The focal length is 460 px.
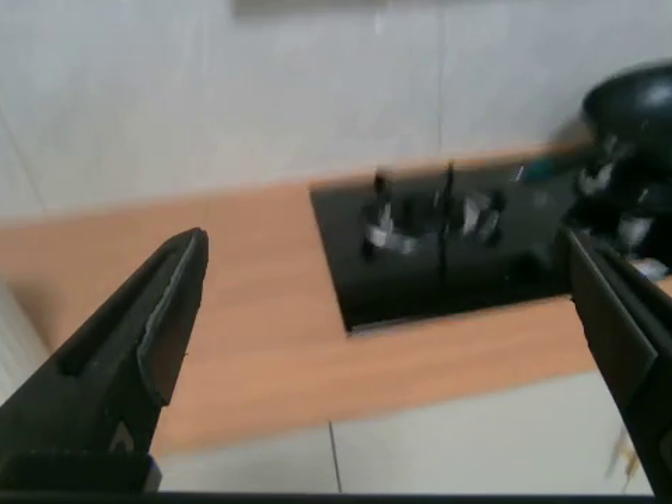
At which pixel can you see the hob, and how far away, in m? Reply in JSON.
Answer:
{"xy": [465, 252], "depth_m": 0.642}

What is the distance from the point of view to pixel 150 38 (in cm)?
76.8

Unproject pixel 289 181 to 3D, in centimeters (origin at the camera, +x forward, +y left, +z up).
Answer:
(91.5, 9.3, 14.2)

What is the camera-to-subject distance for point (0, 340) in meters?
0.44

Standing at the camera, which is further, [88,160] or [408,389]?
[88,160]

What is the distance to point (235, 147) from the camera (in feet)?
2.93

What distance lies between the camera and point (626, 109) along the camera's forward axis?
764 millimetres

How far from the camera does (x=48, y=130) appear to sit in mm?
824

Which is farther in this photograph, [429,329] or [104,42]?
[104,42]

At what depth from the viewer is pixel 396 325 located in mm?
528

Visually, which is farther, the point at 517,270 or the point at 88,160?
the point at 88,160

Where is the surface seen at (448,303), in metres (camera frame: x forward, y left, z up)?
(0.554, -0.138, -0.062)

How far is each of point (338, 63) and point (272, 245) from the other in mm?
377

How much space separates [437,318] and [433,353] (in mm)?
55

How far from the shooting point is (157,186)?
0.91 metres

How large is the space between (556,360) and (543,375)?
2.8 centimetres

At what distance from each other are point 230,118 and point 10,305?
519 millimetres

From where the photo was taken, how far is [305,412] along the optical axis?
0.44m
